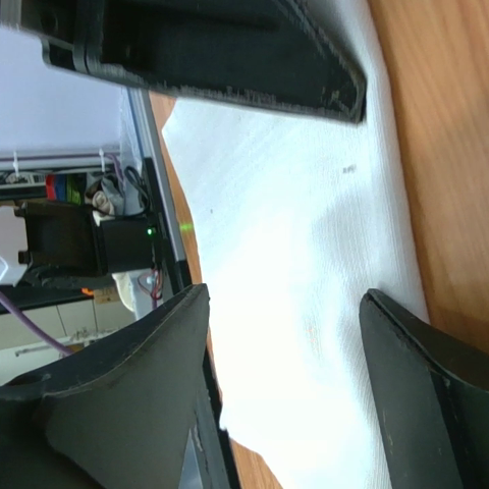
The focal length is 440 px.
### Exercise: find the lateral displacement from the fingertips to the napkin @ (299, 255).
Right 0.5 cm

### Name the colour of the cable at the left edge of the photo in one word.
Purple

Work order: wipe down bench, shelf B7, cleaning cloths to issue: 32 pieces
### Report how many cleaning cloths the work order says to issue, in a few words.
32 pieces

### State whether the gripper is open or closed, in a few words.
The gripper is open.

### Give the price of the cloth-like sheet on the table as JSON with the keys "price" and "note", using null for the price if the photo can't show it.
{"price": null, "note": "The photo doesn't show what the sheet cost."}

